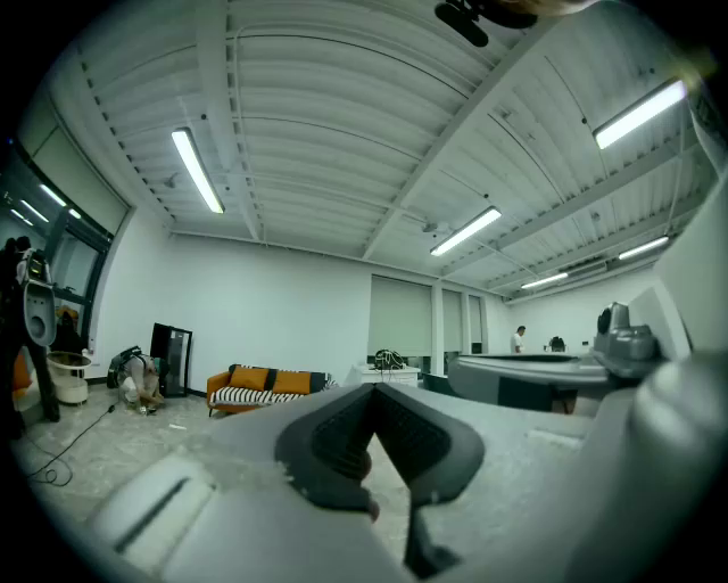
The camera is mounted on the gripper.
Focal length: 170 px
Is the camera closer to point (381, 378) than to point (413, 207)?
No
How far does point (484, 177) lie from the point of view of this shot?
137 centimetres
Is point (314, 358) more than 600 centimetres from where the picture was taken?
No
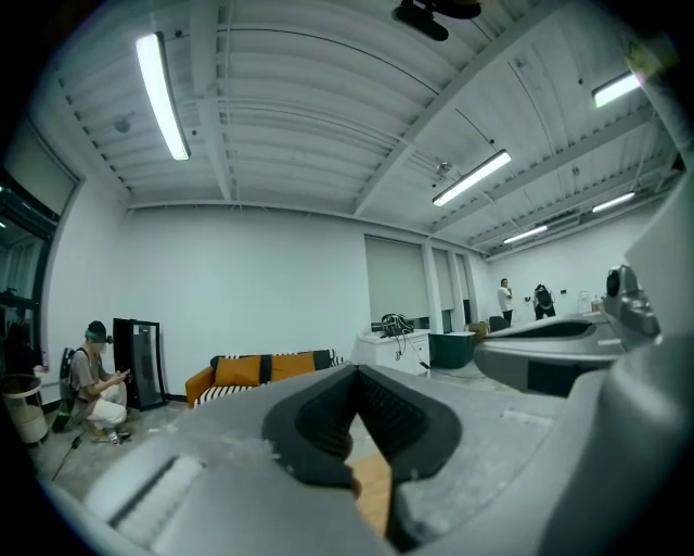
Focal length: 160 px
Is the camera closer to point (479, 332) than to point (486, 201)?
No
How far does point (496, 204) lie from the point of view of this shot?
195 centimetres
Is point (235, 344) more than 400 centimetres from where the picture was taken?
No
